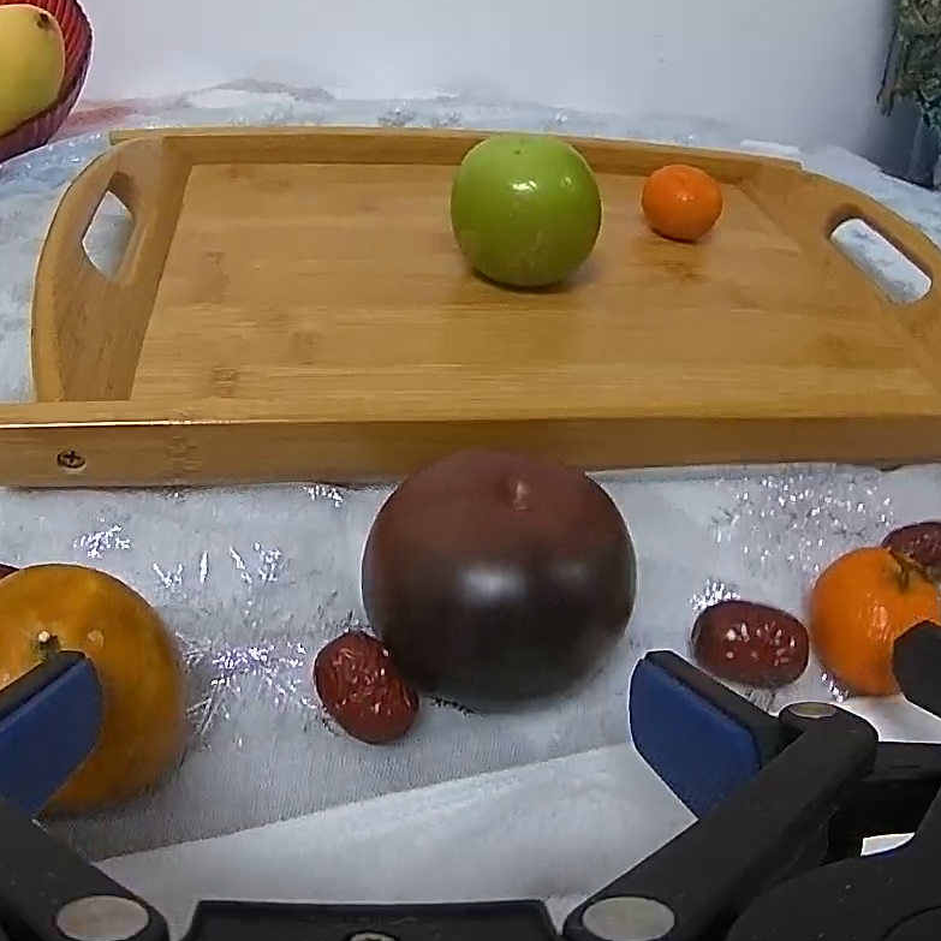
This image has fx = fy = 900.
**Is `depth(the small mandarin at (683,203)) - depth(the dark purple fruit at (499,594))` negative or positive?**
positive

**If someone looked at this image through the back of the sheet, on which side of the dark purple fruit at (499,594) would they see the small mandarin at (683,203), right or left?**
left

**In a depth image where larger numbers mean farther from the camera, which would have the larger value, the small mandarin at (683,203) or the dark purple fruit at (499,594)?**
the small mandarin

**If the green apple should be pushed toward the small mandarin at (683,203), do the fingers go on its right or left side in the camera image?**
left

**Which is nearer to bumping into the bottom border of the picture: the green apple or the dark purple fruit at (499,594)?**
the dark purple fruit

